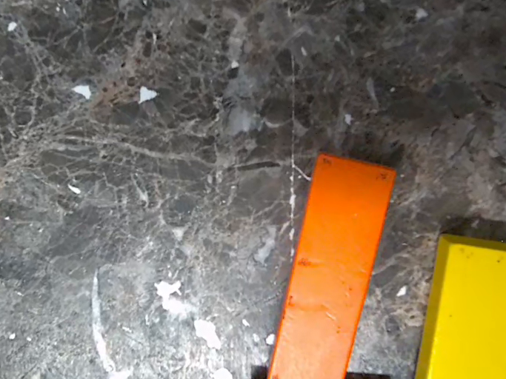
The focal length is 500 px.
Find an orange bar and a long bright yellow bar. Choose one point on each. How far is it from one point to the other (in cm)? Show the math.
Orange bar: pixel (351, 188), depth ≈ 18.8 cm
Long bright yellow bar: pixel (484, 272), depth ≈ 18.3 cm
Gap across the image ≈ 5.6 cm
Depth gap = 18.8 - 18.3 = 0.5 cm
Straight-line distance = √(gap across the image² + depth gap²) = √(5.6² + 0.5²) = 5.6 cm
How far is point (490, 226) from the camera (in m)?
0.195
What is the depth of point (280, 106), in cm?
20.3
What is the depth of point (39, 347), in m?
0.231
